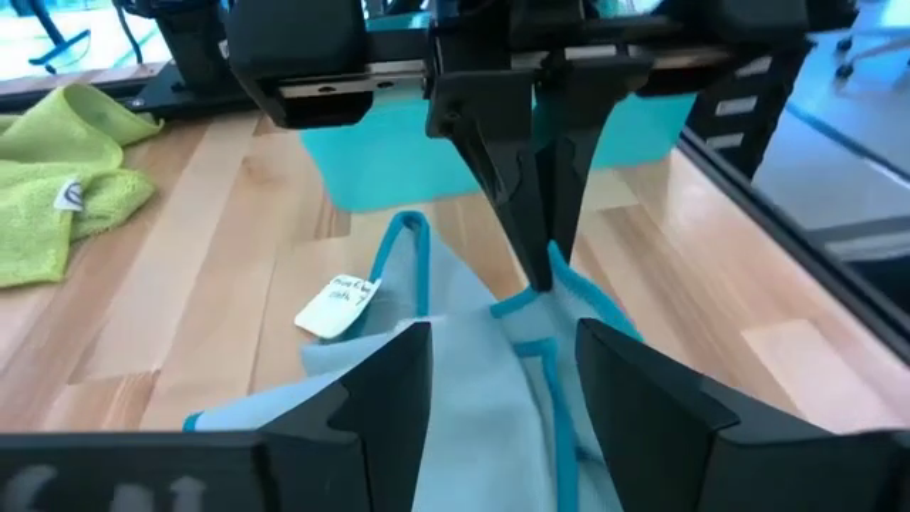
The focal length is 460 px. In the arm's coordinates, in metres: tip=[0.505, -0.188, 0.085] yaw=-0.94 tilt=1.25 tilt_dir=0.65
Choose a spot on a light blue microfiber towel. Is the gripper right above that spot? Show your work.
Light blue microfiber towel: pixel (514, 457)
Spot straight below the gripper: (502, 474)
Offset right in the picture ≈ 0.004 m
Offset up in the picture ≈ 0.006 m
Picture right, in the arm's axes = (cos(yaw), sin(yaw)) = (cos(-0.94), sin(-0.94)) = (0.590, -0.808)
Picture up, in the arm's axes = (-sin(yaw), cos(yaw)) = (0.808, 0.590)
Move = offset right × picture right + offset up × picture up = 0.004 × (0.590, -0.808) + 0.006 × (0.808, 0.590) = (0.007, 0.000) m
Target = tip + move = (0.505, -0.188) + (0.007, 0.000) = (0.512, -0.188) m
Distance to move = √(0.007² + 0.000²) = 0.007 m
Lined up (within 0.02 m)? 0.007 < 0.02, so yes
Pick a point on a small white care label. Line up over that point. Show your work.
Small white care label: pixel (333, 310)
Spot straight below the gripper: (502, 474)
Offset right in the picture ≈ -0.079 m
Offset up in the picture ≈ 0.092 m
Picture right, in the arm's axes = (cos(yaw), sin(yaw)) = (cos(-0.94), sin(-0.94)) = (0.590, -0.808)
Picture up, in the arm's axes = (-sin(yaw), cos(yaw)) = (0.808, 0.590)
Move = offset right × picture right + offset up × picture up = -0.079 × (0.590, -0.808) + 0.092 × (0.808, 0.590) = (0.028, 0.118) m
Target = tip + move = (0.505, -0.188) + (0.028, 0.118) = (0.533, -0.070) m
Distance to move = √(0.028² + 0.118²) = 0.121 m
Lined up before moving (within 0.02 m)? 0.121 ≥ 0.02, so no
